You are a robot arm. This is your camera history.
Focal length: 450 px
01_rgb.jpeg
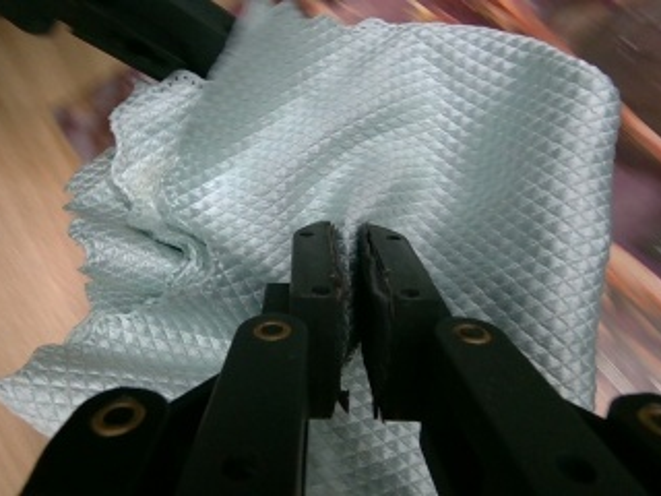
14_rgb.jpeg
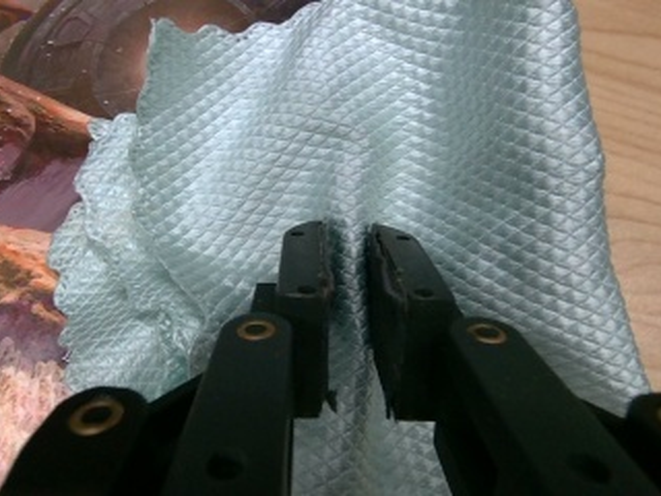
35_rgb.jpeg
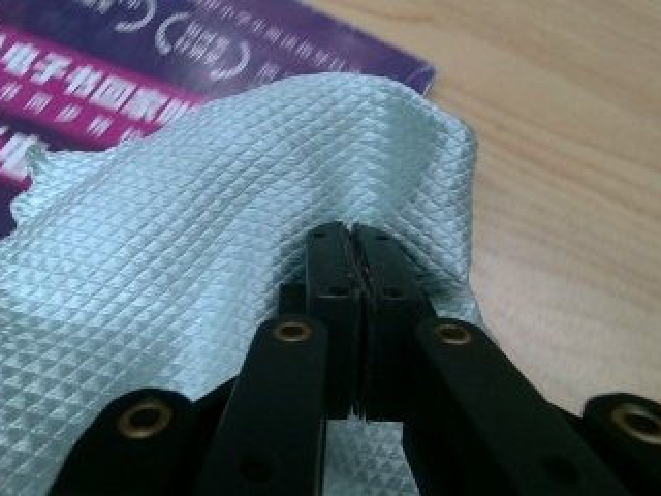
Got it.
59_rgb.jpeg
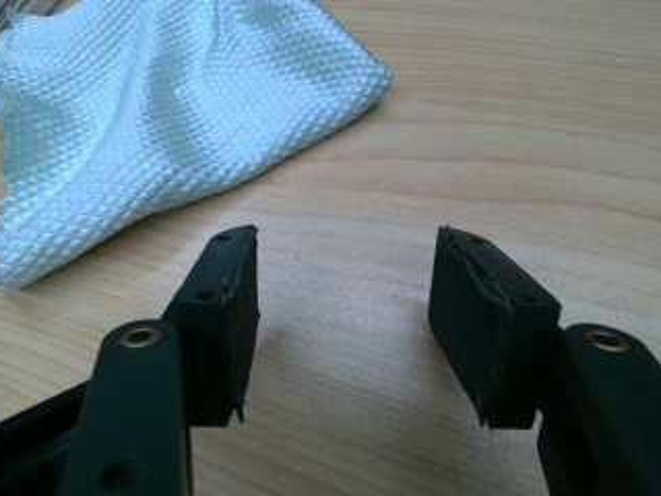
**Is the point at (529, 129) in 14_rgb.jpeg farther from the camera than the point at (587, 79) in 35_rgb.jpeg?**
no

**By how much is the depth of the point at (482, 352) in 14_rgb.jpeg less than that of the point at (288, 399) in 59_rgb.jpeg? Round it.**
0.05 meters

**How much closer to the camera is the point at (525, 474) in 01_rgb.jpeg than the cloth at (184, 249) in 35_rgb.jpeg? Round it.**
0.05 meters

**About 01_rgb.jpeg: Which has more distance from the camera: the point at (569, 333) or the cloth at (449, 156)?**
the cloth at (449, 156)

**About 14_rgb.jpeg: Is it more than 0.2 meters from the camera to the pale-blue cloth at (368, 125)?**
no

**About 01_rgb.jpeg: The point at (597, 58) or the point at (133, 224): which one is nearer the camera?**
the point at (133, 224)

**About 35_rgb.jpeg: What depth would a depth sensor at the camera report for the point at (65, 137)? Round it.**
0.11 meters

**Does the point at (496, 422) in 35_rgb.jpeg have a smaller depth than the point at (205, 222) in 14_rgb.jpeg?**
yes

